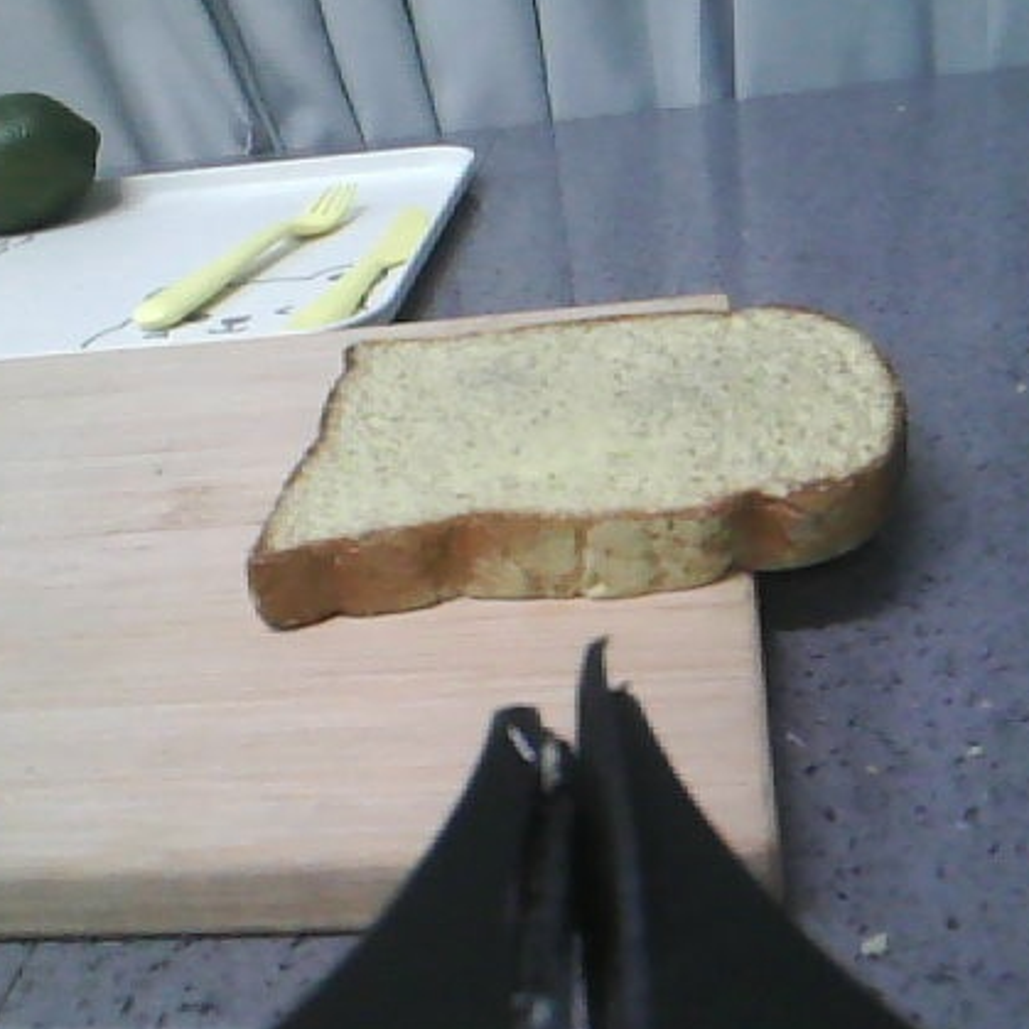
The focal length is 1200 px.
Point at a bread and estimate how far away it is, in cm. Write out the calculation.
Pixel: (622, 455)
Edge pixels: (282, 487), (901, 431)
Size in pixels = √((901 − 282)² + (487 − 431)²) = 622 px
Actual size ≈ 13.8 cm
Distance = focal length × actual size / size in pixels = 1200 × 13.8 / 622 = 26.6 cm
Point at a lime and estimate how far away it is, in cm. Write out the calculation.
Pixel: (18, 158)
Edge pixels: (15, 94), (15, 232)
Size in pixels = 232 − 94 = 138 px
Actual size ≈ 6.9 cm
Distance = focal length × actual size / size in pixels = 1200 × 6.9 / 138 = 60.0 cm
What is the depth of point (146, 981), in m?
0.199
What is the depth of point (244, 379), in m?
0.385
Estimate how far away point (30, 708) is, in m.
0.244
